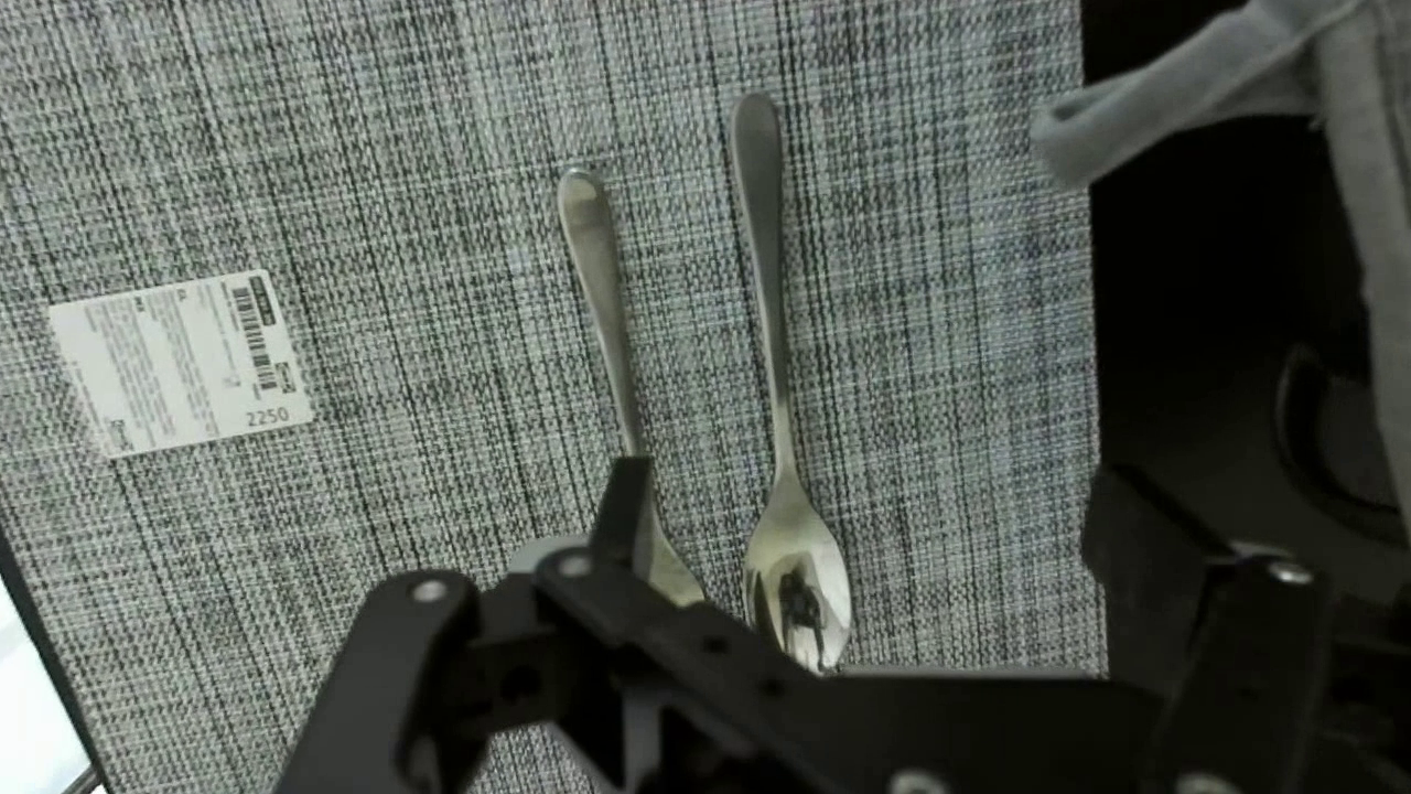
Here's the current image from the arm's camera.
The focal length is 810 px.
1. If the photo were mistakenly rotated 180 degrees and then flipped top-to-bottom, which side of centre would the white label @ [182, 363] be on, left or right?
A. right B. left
A
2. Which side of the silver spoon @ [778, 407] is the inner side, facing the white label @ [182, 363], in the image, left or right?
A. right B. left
B
